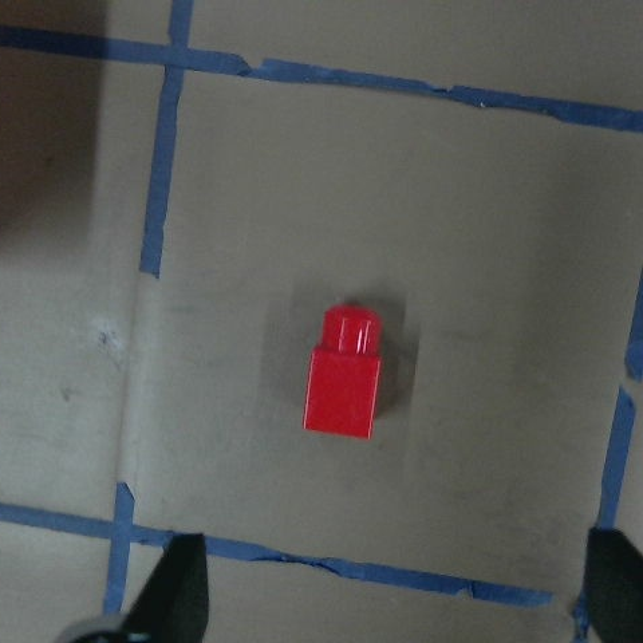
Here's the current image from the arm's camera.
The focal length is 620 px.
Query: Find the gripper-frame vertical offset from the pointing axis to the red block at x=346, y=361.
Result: You'd move 3.1 centimeters up.
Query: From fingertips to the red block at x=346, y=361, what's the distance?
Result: It's 12.0 centimeters.
